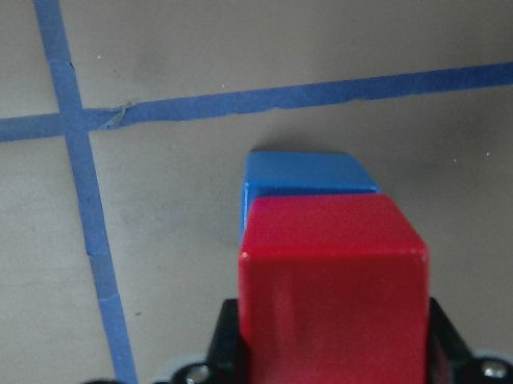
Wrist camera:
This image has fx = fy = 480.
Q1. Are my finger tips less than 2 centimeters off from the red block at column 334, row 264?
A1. No.

